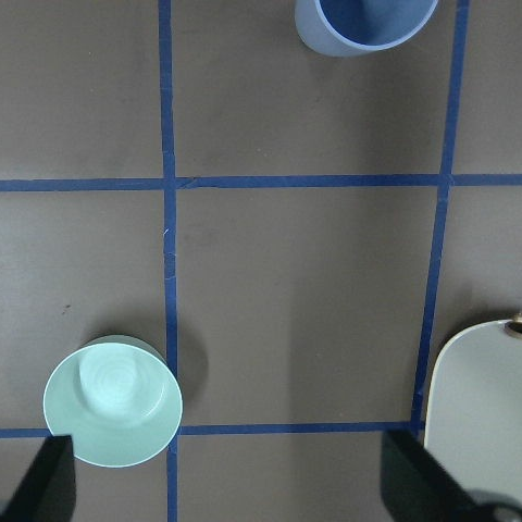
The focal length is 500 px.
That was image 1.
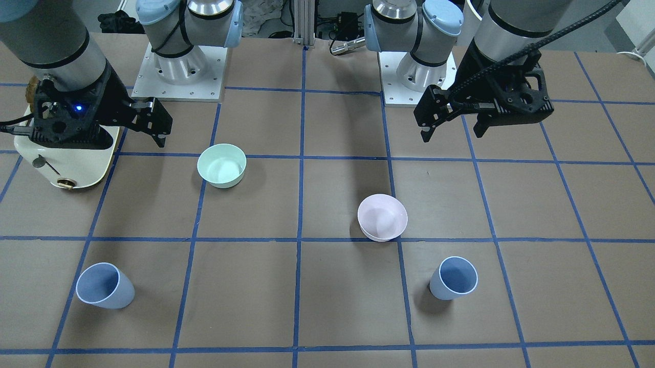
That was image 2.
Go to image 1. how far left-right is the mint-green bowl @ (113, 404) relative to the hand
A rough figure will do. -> left 0.08 m
